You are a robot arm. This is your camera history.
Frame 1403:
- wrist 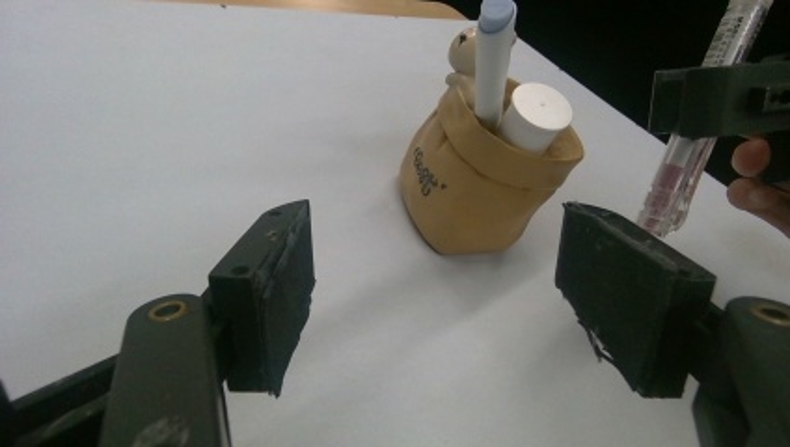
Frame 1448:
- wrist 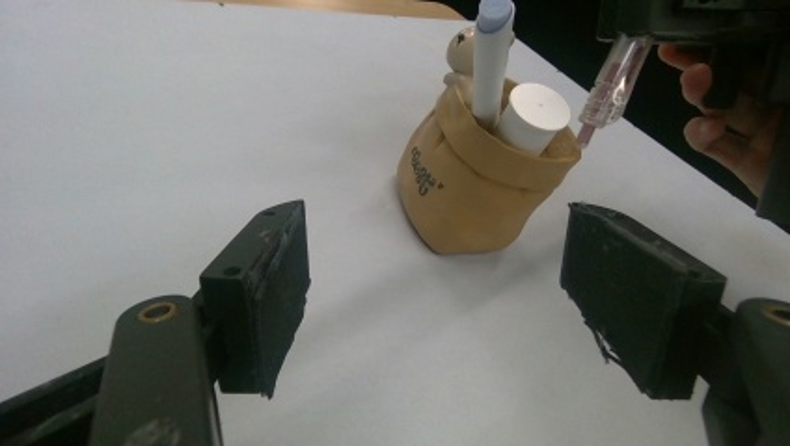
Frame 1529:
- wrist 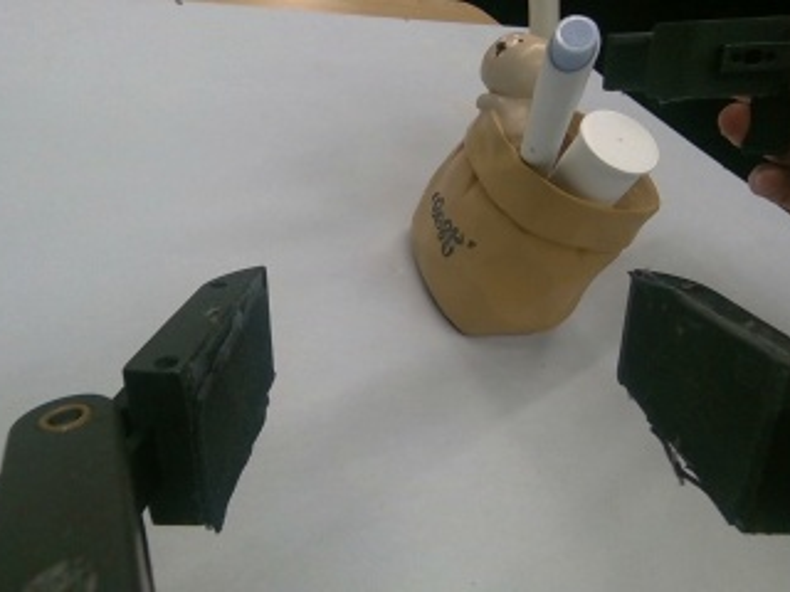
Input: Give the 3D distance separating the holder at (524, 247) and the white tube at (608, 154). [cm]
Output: 4.2 cm
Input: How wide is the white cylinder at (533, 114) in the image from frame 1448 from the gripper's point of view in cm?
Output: 2.4 cm
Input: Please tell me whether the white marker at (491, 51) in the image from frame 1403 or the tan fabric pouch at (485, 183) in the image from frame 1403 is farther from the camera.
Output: the tan fabric pouch
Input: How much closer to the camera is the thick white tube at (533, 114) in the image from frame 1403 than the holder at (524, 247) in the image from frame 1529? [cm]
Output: 2.6 cm
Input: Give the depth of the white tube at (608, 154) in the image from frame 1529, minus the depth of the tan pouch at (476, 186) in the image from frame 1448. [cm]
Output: -2.8 cm
